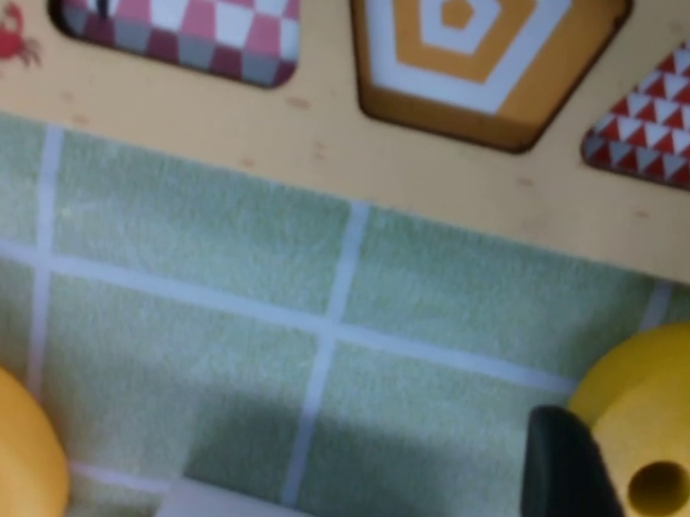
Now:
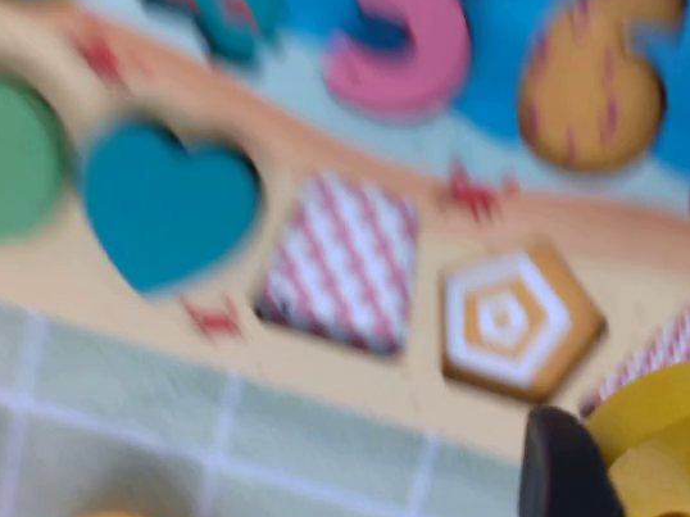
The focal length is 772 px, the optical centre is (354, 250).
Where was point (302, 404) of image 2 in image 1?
[158, 170]
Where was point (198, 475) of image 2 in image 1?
[24, 279]
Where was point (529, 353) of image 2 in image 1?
[498, 67]
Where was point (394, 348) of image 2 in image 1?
[282, 71]
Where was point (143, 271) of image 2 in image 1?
out of view
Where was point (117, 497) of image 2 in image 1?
out of view
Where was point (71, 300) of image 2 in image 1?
out of view
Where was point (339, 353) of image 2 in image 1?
[196, 80]
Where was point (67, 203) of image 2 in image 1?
out of view
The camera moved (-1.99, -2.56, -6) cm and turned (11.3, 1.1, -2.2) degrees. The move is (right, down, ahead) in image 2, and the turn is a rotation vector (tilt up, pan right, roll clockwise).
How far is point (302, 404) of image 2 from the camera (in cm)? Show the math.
In image 1: (158, 170)
Lens distortion: small
Corrected for the turn = (158, 170) rotated by (-11.3, -1.1, 2.2) degrees = (143, 315)
Parallax in x = 143 − 302 = -159 px
Pixels from centre = 143 − 354 = -211 px
Depth = (focal length × move right − pixels from centre × move ahead) ÷ parallax = (772 × (-1.99) − (-211) × (-6)) ÷ (-159) = (-1536.28 − 1266) ÷ (-159) = -2802.28 ÷ (-159) = 17.6 cm
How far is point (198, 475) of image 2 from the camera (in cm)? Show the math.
In image 1: (24, 279)
Lens distortion: small
Corrected for the turn = (24, 279) rotated by (-11.3, -1.1, 2.2) degrees = (-6, 422)
Parallax in x = -6 − 198 = -204 px
Pixels from centre = -6 − 354 = -360 px
Depth = (focal length × move right − pixels from centre × move ahead) ÷ parallax = (772 × (-1.99) − (-360) × (-6)) ÷ (-204) = (-1536.28 − 2160) ÷ (-204) = -3696.28 ÷ (-204) = 18.1 cm
